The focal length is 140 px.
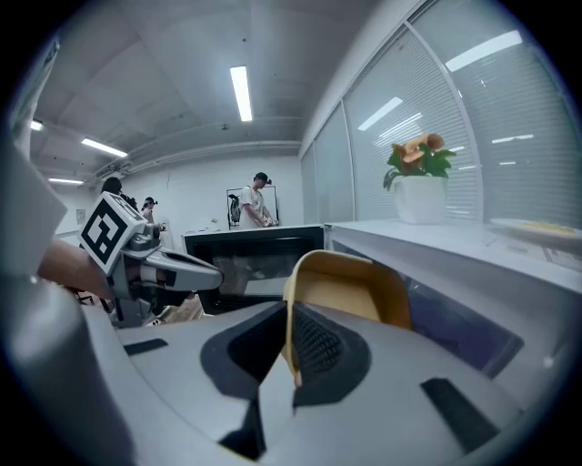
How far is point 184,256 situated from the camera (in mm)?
174

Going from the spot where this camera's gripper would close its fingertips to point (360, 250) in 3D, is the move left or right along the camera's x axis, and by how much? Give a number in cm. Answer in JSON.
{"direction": "right", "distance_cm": 9.6}

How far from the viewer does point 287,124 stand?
2.79 m

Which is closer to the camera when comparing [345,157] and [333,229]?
[333,229]

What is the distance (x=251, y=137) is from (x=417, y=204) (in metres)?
3.79

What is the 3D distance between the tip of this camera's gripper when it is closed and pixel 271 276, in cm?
22.6

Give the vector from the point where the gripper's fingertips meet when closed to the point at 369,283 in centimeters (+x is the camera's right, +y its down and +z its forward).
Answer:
(11.0, 1.6, 5.8)

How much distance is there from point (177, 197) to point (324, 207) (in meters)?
3.68

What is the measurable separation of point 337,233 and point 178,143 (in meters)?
4.40

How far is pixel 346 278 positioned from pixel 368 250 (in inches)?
1.73

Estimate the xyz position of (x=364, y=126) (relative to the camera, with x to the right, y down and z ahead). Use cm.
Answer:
(67.2, -100.8, 101.7)

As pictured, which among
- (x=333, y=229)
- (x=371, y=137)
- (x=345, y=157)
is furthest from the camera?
(x=345, y=157)

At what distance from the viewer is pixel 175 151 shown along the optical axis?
257.1 centimetres

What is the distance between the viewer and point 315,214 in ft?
8.56

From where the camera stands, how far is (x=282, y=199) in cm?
336.3

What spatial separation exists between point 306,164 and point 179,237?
373.0 centimetres

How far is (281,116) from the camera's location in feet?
8.40

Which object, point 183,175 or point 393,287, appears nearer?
point 393,287

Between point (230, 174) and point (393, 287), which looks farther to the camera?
point (230, 174)

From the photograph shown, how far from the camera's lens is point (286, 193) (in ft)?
11.03

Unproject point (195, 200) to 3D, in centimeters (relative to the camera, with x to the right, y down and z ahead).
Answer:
(-252.2, -81.8, 303.7)

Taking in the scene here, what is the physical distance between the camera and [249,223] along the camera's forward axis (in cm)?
194.1

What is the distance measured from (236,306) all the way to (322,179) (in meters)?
2.19

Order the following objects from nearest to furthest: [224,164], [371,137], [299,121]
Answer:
[371,137] < [299,121] < [224,164]

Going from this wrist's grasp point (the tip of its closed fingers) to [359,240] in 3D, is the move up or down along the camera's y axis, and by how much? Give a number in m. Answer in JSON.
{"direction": "up", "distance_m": 0.042}

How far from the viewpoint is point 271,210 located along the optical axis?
10.493 feet

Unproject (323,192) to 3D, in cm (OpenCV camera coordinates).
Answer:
(48.8, -64.9, 214.6)
